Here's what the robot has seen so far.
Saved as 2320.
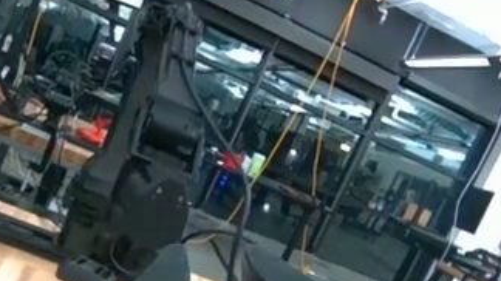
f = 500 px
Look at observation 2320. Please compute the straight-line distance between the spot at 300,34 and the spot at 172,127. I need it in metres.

4.23 metres

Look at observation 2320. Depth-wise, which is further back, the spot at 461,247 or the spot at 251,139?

the spot at 251,139

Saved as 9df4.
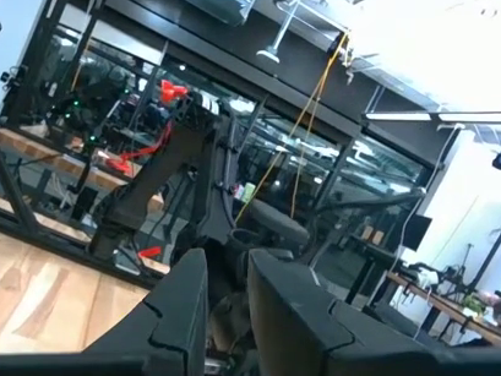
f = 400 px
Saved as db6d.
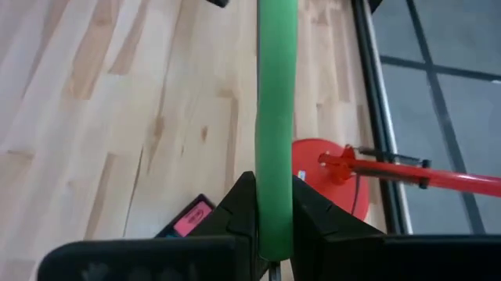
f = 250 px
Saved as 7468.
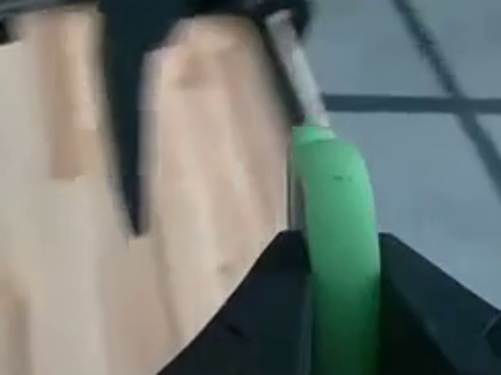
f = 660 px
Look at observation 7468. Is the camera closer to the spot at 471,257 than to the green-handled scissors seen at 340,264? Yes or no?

no

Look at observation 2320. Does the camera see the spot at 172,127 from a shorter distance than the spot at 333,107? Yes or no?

yes

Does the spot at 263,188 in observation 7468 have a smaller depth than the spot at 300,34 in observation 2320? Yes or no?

yes

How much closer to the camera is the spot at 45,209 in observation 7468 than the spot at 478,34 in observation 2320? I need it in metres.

4.26 metres

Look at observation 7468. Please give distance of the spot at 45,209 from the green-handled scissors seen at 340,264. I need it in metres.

0.43 metres

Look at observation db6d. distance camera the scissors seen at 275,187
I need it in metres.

0.08 metres

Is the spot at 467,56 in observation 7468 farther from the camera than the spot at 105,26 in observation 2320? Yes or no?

no

